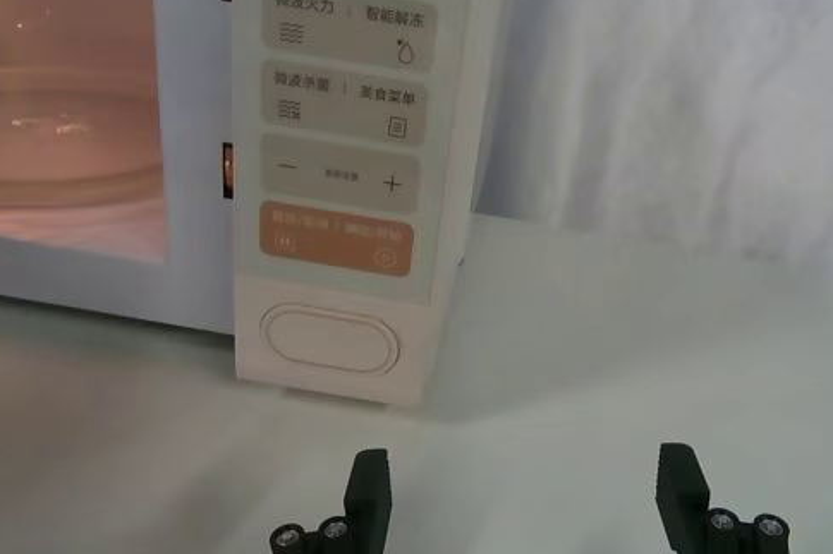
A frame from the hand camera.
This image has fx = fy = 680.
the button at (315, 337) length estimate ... 2.2 inches
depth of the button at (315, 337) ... 10.8 inches
